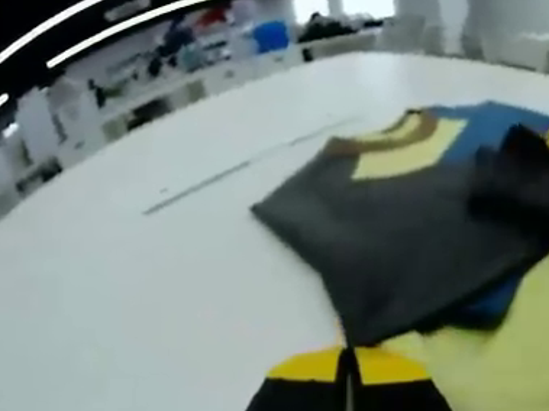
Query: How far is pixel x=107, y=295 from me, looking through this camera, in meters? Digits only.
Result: 0.209
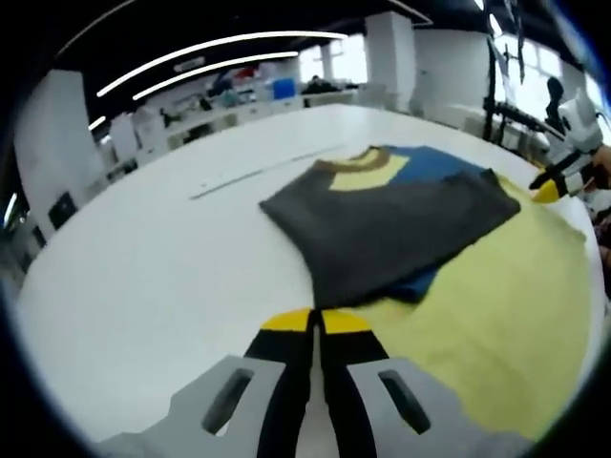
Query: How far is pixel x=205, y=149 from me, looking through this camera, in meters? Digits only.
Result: 0.527
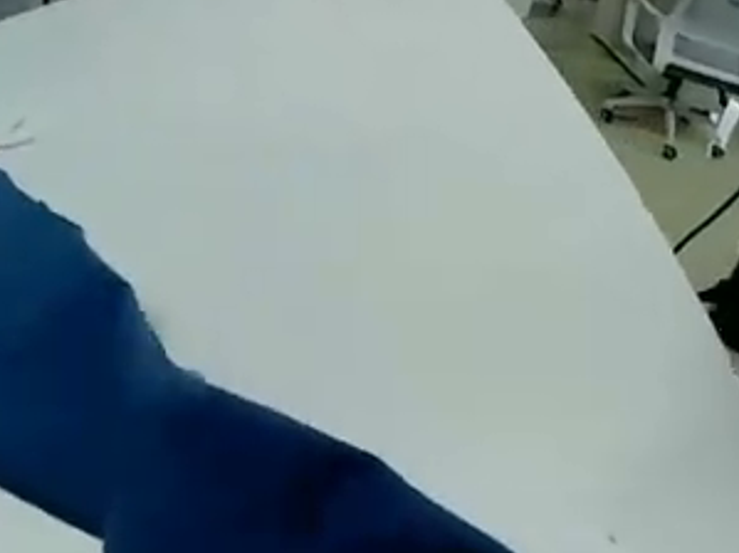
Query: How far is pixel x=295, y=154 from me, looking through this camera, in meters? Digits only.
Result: 0.317
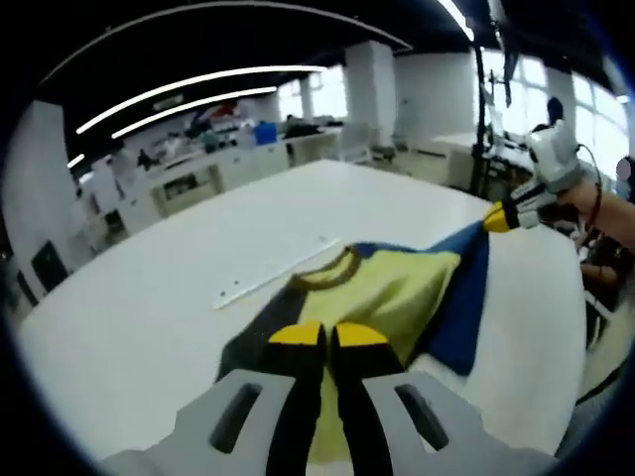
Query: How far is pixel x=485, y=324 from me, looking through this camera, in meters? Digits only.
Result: 0.214
